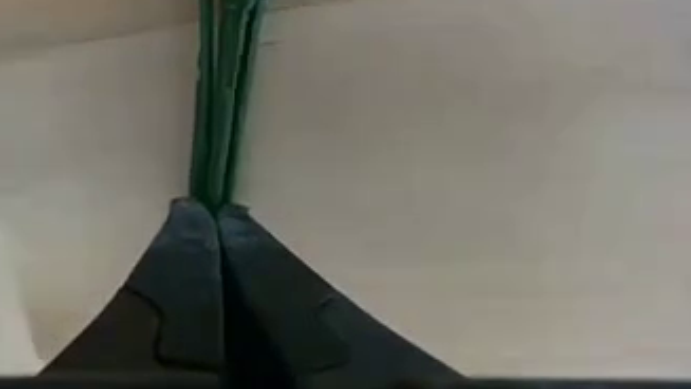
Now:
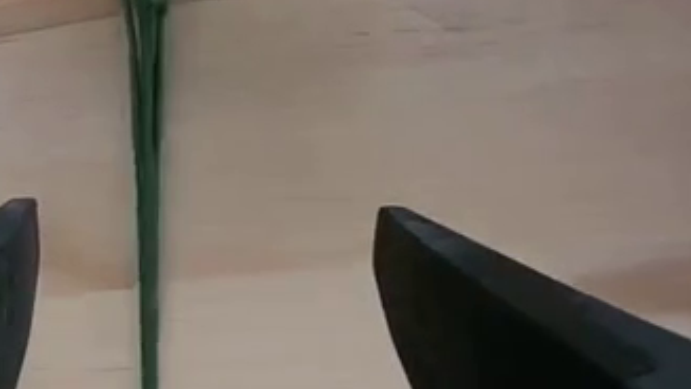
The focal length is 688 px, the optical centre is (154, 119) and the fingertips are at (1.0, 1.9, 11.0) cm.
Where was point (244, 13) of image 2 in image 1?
[419, 20]
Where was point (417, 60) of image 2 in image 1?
[690, 98]
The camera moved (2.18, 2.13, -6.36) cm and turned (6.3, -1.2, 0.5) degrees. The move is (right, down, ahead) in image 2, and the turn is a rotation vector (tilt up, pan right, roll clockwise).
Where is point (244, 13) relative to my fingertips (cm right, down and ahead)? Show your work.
Same point in image 1: (419, 20)
Lens distortion: small
With the camera's turn undone = (419, 20) rotated by (-6.3, 1.2, -0.5) degrees = (432, 93)
Parallax in x = 432 − 244 = 188 px
Pixels from centre = 432 − 154 = 278 px
Depth = (focal length × move right − pixels from centre × move ahead) ÷ parallax = (688 × 2.18 − 278 × (-6.36)) ÷ 188 = (1499.84 − (-1768.08)) ÷ 188 = 3267.92 ÷ 188 = 17.4 cm
Right of the camera = (x − centre x) × depth ÷ focal length = (244 − 154) × 17.4 ÷ 688 = 2.3 cm
Down from the camera = (y − centre y) × depth ÷ focal length = (13 − 119) × 17.4 ÷ 688 = -2.7 cm
From the fingertips = (right, down, depth) − fingertips = (2.3, -2.7, 17.4) − (1.0, 1.9, 11.0) = (1.3, -4.6, 6.4) cm
Would closing now pinch that exact spot? no
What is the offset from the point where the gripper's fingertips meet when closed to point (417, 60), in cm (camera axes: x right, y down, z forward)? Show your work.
Same point in image 1: (690, 98)
Lens distortion: small
With the camera's turn undone = (690, 98) rotated by (-6.3, 1.2, -0.5) degrees = (715, 169)
Parallax in x = 715 − 417 = 298 px
Pixels from centre = 715 − 154 = 561 px
Depth = (focal length × move right − pixels from centre × move ahead) ÷ parallax = (688 × 2.18 − 561 × (-6.36)) ÷ 298 = (1499.84 − (-3567.96)) ÷ 298 = 5067.8 ÷ 298 = 17.0 cm
Right of the camera = (x − centre x) × depth ÷ focal length = (417 − 154) × 17.0 ÷ 688 = 6.5 cm
Down from the camera = (y − centre y) × depth ÷ focal length = (60 − 119) × 17.0 ÷ 688 = -1.5 cm
From the fingertips = (right, down, depth) − fingertips = (6.5, -1.5, 17.0) − (1.0, 1.9, 11.0) = (5.5, -3.4, 6.0) cm
Would closing now pinch that exact spot? no
